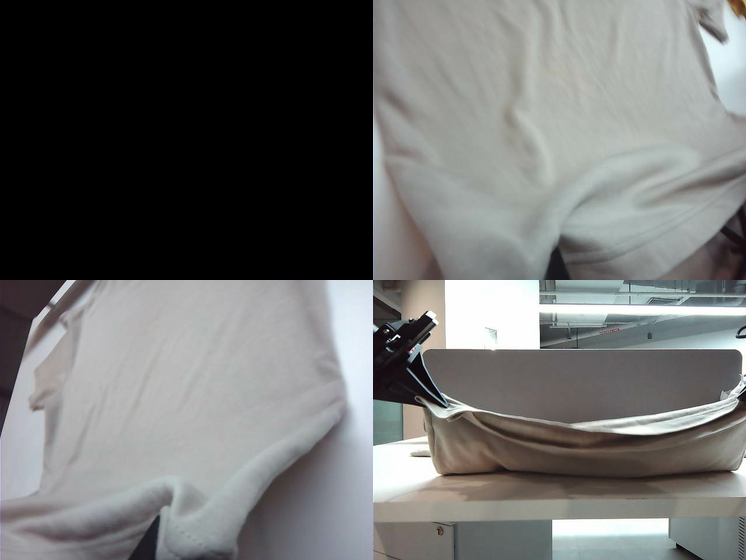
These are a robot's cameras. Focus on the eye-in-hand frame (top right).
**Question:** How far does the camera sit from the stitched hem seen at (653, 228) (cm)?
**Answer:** About 28.0 cm.

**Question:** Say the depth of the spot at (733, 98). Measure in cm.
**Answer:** 52.7 cm.

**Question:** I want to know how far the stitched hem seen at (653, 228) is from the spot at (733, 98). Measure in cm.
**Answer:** About 38.8 cm, straight-line.

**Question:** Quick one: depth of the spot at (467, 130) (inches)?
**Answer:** Depth: 8.4 in.

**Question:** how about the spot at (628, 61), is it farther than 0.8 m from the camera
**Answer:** No.

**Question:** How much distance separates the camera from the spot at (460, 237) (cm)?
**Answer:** Close to 18.1 cm.

